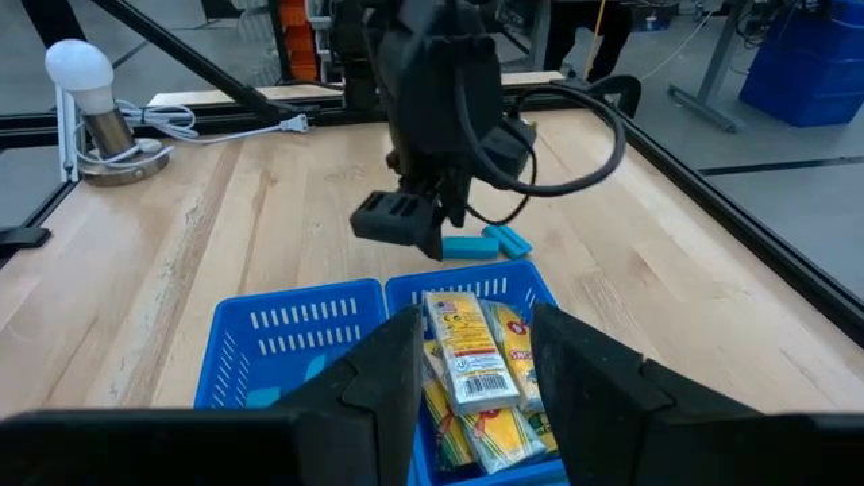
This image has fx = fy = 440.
[request] how far forward along the gripper's pointing direction is the small blue bin at (505, 282) relative to the finger tips
[reply] approx. 0.21 metres
[request] Which side of the fingers is the small blue bin at (505, 282) on, and how far over?
[reply] 0.04 metres to the right
